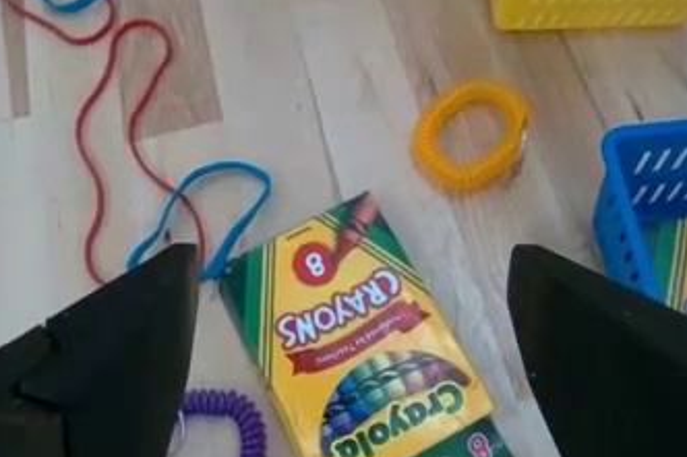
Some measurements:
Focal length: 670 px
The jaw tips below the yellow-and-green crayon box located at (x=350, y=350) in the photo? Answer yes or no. No
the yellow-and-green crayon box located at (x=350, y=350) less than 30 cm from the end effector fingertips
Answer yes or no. Yes
